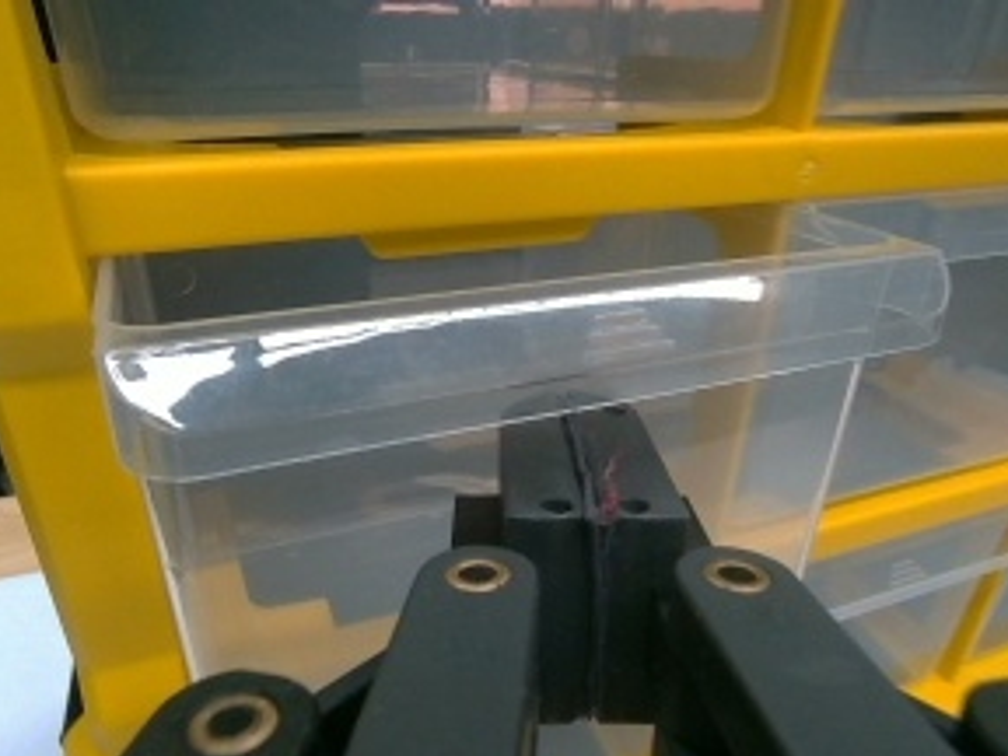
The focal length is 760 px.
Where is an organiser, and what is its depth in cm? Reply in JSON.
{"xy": [194, 68], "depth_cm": 10.0}
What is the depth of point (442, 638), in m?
0.066
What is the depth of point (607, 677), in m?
0.086
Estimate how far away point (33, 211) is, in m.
0.090
